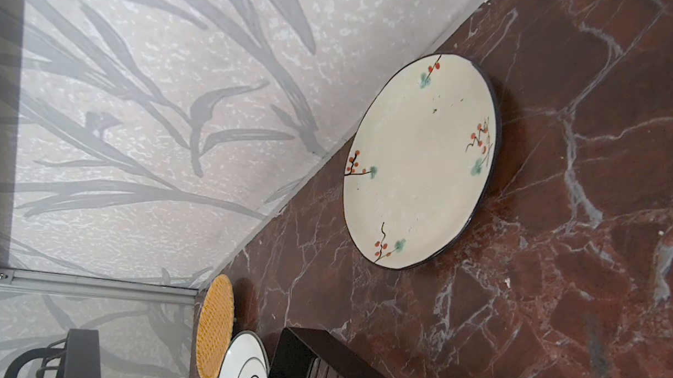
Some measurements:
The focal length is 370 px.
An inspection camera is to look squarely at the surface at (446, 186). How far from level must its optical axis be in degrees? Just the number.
85
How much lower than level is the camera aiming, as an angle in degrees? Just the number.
32
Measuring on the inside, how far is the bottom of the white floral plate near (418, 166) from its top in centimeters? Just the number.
1.3
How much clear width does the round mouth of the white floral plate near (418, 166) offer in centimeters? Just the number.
18.0
